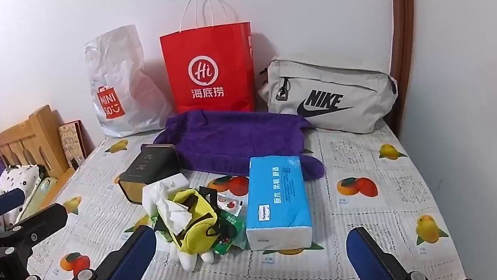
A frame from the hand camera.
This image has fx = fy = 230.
If the robot picked up the grey Nike bag at (x=338, y=93), would it need to carry it left or right to reach the yellow pouch?
A. right
B. left
B
To reach where the grey Nike bag at (x=338, y=93) sits, must the blue tissue pack move closer to the camera or farther from the camera?
A. farther
B. closer
A
For a robot that picked up the grey Nike bag at (x=338, y=93), which way would it carry it to reach the purple towel at (x=211, y=141), left or right in the frame?
A. right
B. left
B
The yellow pouch is fixed in place; which horizontal direction should the blue tissue pack be shifted to reach it?
A. left
B. right
A
To place the purple towel at (x=211, y=141) at the grey Nike bag at (x=338, y=93), would a person move it down or up in the picture?
A. down
B. up
B
If the robot picked up the grey Nike bag at (x=338, y=93) and carried it over to the blue tissue pack, would it move up or down in the image?
A. up
B. down
B
which direction in depth does the blue tissue pack travel to get to the purple towel at (x=211, y=141): farther from the camera or closer to it?
A. farther
B. closer
A
